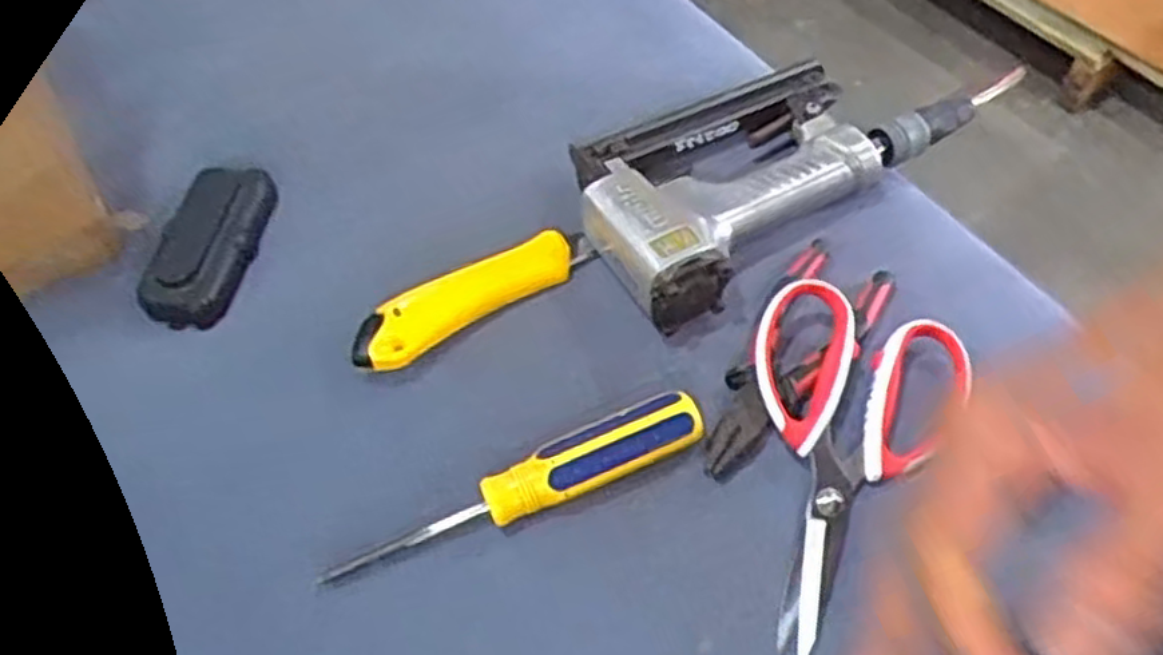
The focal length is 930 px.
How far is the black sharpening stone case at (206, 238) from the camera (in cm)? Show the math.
Edge pixels: (251, 167), (170, 328)
Physical size across the view ≈ 10.9 cm
Size in the image = √((251 - 170)² + (328 - 167)²) = 180 px
Depth = focal length · physical size / size in the image = 930 · 10.9 / 180 = 56.3 cm
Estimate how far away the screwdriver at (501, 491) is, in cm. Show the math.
Edge pixels: (321, 577), (701, 409)
Physical size across the view ≈ 20.4 cm
Size in the image = √((701 - 321)² + (577 - 409)²) = 415 px
Depth = focal length · physical size / size in the image = 930 · 20.4 / 415 = 45.7 cm
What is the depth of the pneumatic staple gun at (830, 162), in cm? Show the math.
Edge pixels: (665, 332), (1011, 80)
Physical size across the view ≈ 25.6 cm
Size in the image = √((1011 - 665)² + (332 - 80)²) = 428 px
Depth = focal length · physical size / size in the image = 930 · 25.6 / 428 = 55.6 cm
